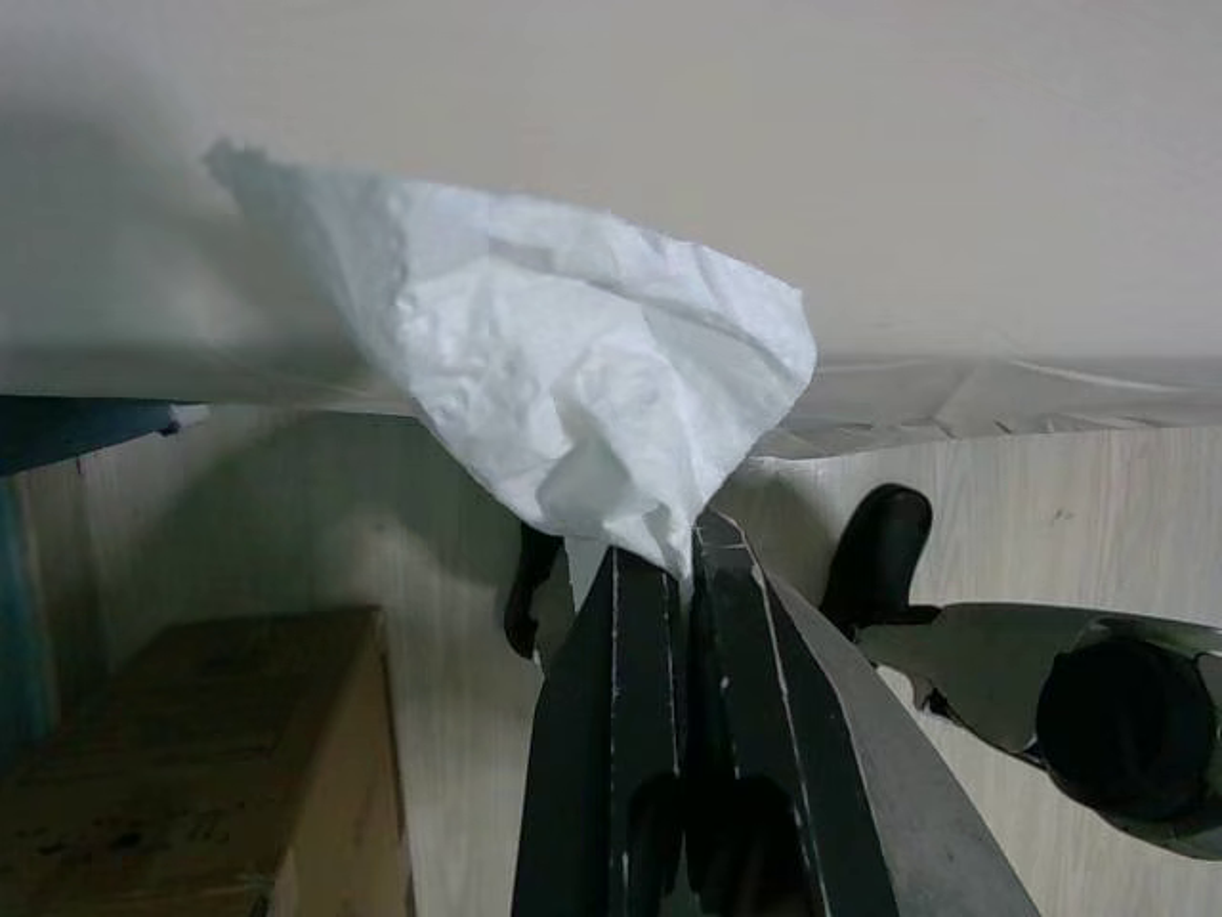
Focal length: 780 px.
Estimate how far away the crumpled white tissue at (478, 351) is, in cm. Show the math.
Physical span ≈ 2.8 cm
Opposite edges: (446, 448), (531, 198)
Span in pixels = √((531 − 446)² + (448 − 198)²) = 264 px
Depth = focal length × physical span / span in pixels = 780 × 2.8 / 264 = 8.3 cm
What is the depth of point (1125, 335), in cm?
25.5
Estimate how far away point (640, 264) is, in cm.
8.4
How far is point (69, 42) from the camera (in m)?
0.232
